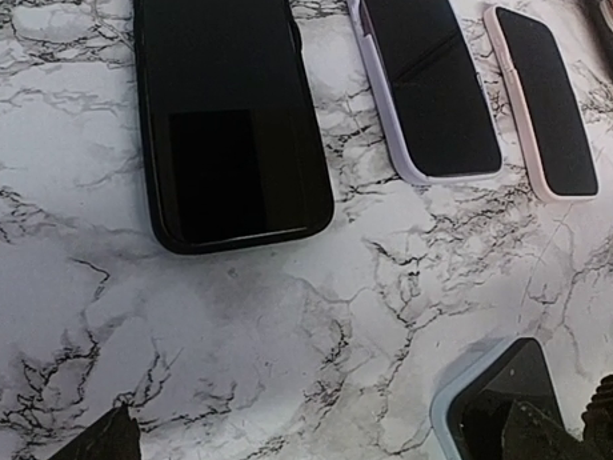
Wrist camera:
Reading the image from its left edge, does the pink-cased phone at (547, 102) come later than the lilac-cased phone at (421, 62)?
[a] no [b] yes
b
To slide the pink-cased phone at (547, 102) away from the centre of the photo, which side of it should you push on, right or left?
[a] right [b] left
b
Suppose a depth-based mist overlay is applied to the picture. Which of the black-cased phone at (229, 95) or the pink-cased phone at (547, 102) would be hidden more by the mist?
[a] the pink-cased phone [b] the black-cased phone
a
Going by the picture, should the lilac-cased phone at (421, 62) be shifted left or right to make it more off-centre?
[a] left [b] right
b
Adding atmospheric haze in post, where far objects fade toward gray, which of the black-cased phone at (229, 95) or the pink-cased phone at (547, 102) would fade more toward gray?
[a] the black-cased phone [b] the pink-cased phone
b
